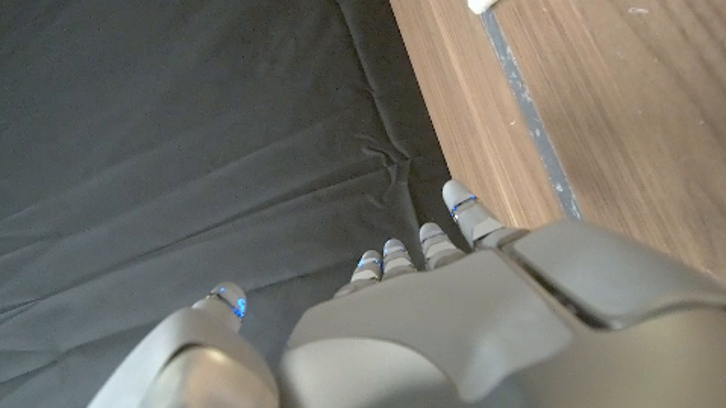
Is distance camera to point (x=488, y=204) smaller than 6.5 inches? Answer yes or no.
No
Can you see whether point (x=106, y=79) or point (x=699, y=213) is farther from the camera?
Point (x=106, y=79)
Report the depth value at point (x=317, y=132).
19.7 inches
